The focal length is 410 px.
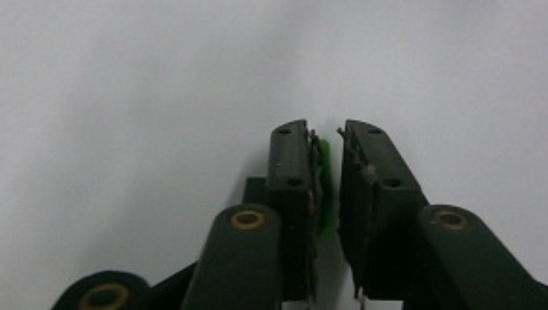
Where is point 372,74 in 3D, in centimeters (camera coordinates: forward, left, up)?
(12.1, -3.0, 2.4)

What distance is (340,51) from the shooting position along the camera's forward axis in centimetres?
12.3

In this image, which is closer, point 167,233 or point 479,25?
point 167,233

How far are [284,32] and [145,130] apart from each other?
0.051 metres

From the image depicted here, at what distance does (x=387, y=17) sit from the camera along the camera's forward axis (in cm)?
12.7

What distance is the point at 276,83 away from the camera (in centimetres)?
11.9

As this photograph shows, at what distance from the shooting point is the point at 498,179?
0.112m

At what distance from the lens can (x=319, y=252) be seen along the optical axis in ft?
0.319

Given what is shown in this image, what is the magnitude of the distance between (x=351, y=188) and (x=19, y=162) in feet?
0.293

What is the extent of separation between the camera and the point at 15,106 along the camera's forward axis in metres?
0.117

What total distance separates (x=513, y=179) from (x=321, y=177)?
5.9 cm

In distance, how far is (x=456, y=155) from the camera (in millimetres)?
114

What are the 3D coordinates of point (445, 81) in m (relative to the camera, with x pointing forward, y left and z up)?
(0.121, -0.052, 0.022)

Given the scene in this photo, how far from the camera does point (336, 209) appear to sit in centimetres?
9.4

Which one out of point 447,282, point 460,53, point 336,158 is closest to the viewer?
point 447,282

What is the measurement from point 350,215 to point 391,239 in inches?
0.53

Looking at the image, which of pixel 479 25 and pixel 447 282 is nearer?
pixel 447 282

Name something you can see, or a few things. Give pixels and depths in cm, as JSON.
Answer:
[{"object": "green strip", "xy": [325, 181], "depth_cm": 9.5}]
